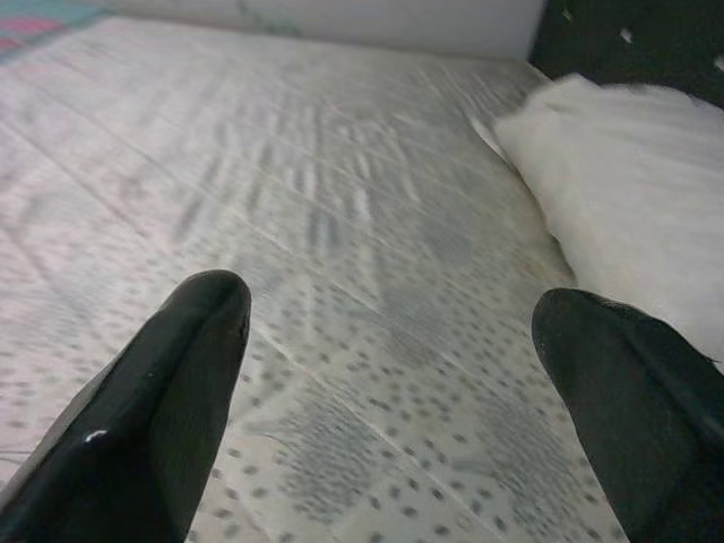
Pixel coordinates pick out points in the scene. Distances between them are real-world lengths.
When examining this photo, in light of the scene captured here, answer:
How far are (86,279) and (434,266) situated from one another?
343 mm

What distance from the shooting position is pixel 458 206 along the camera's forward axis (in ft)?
2.047

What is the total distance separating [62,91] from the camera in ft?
2.495

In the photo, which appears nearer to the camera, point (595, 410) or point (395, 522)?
point (595, 410)

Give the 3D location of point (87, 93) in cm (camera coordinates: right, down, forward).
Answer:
(-47.5, -30.1, 76.4)

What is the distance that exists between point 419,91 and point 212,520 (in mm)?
952

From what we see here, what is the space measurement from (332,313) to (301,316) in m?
0.028

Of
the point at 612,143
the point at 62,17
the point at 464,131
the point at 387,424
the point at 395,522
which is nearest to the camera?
the point at 395,522

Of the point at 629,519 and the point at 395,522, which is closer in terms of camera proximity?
the point at 629,519

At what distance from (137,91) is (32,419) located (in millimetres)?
673

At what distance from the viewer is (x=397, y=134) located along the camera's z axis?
80.0 cm

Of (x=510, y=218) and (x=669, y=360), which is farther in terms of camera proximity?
(x=510, y=218)

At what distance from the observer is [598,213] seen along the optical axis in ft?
1.460

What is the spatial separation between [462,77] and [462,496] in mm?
1069

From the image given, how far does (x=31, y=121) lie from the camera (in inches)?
25.84

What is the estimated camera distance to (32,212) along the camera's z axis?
19.25 inches

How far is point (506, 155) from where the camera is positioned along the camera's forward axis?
2.516 ft

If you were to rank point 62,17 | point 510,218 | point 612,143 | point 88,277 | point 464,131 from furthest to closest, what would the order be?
point 62,17
point 464,131
point 510,218
point 612,143
point 88,277

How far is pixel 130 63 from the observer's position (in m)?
0.911

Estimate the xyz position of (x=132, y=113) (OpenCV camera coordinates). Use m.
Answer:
(-0.376, -0.251, 0.721)

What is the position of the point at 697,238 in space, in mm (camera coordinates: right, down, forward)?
(259, -27, 362)

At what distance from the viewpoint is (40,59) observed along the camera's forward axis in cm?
86.6

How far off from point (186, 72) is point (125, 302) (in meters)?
0.675
